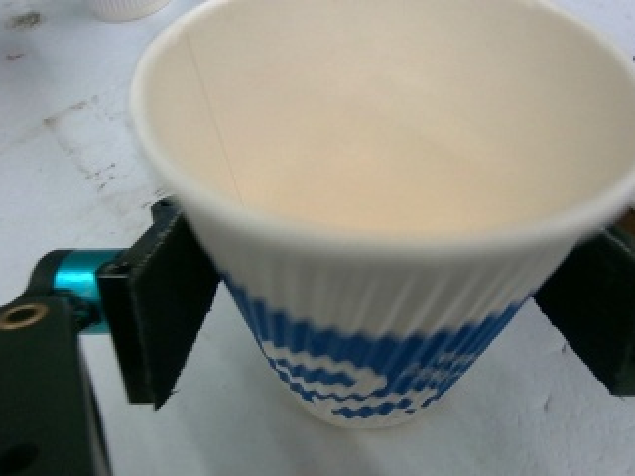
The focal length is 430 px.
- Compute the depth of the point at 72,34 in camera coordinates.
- Around 299 mm.
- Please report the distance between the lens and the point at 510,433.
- Around 116 mm.
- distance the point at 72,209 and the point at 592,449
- Around 208 mm.
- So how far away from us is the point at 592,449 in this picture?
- Around 111 mm.
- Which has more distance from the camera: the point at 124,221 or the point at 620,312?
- The point at 124,221.
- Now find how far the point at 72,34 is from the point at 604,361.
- Around 352 mm.
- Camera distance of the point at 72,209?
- Around 191 mm.
